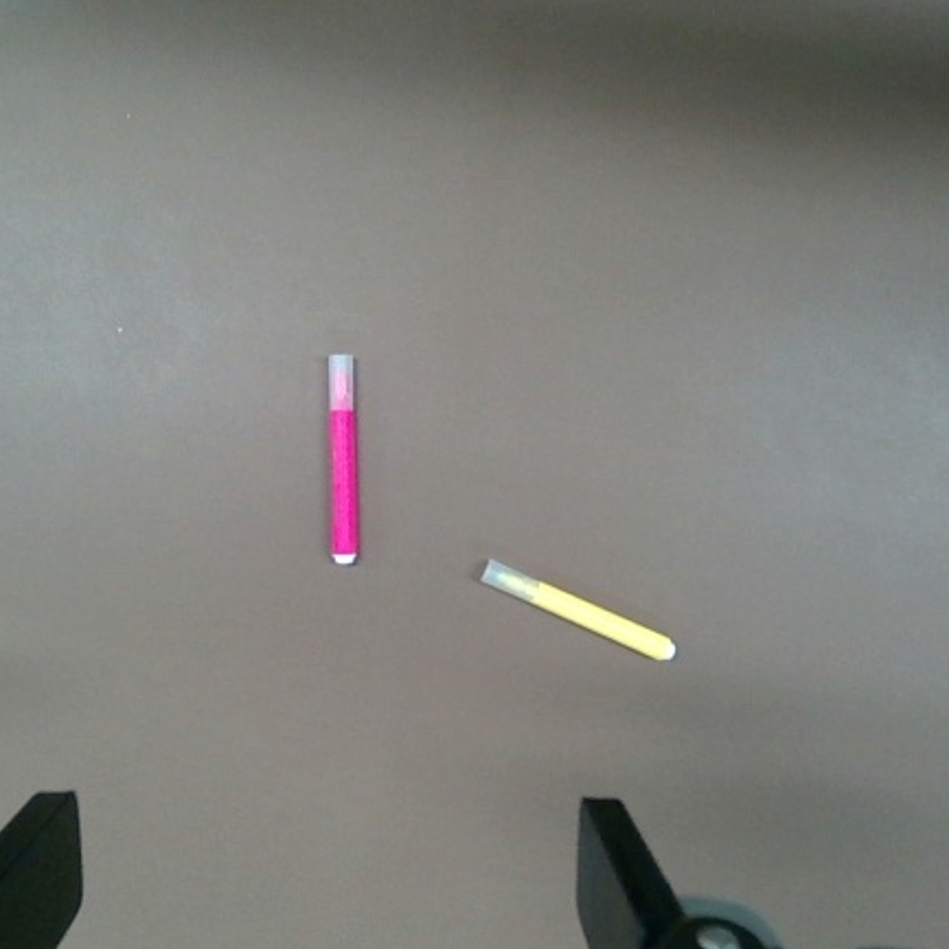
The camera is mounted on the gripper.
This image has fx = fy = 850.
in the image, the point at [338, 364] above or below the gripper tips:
Above.
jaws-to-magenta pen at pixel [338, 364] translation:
Left by 22mm / up by 107mm / forward by 395mm.
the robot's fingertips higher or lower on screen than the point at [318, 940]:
Higher.
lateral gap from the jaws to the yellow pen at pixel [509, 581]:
Right by 88mm.
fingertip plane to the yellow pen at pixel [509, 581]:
384mm.
